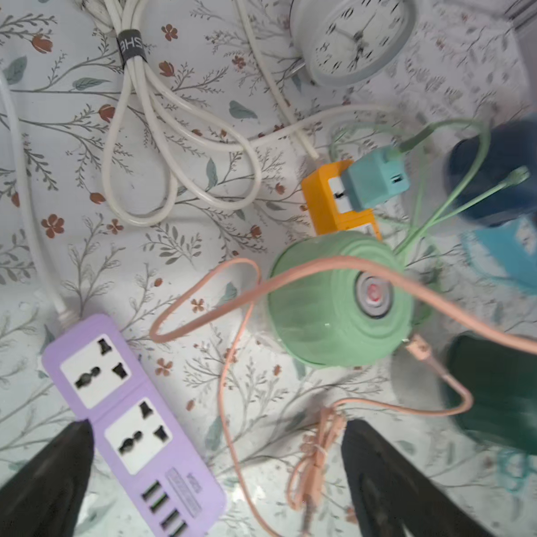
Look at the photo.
If you want to line up with the navy grinder at (505, 167), is it a left or a right move?
Right.
Tell me how the hand must move, in its own frame, to be at the white alarm clock at (351, 42). Answer in centimetres. No need to be exact. Don't use digits.
Twelve centimetres right, then fourteen centimetres up, then twenty-seven centimetres forward.
Determine whether the gripper is lined up with the mint green grinder at (337, 297) to a tolerance of 3 centimetres. Answer yes or no.
No.
So if I just push forward from here, do I pass within 5 centimetres of the purple power strip at (133, 418)? Answer yes or no.
No.
How much up or down, in end-effector terms, separates the jaws' aim from the navy grinder at (505, 167)? Answer in centimetres. No need to be exact. Don't use digits.
Four centimetres up.
quick check: the dark green grinder at (514, 396) left or right of the tool tip
Right.
